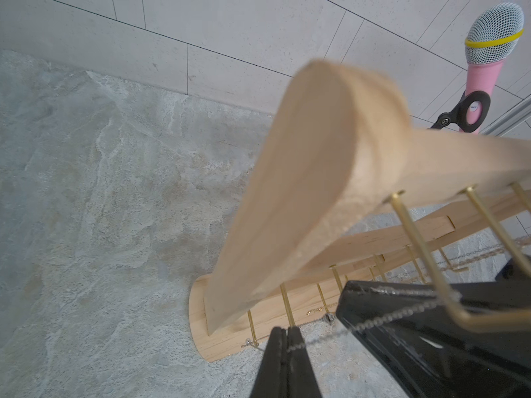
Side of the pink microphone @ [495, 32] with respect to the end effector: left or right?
right
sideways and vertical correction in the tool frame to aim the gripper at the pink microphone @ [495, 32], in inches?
right: 8.9 inches; up: 5.5 inches
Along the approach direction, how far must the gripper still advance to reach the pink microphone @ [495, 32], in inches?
9.3 inches
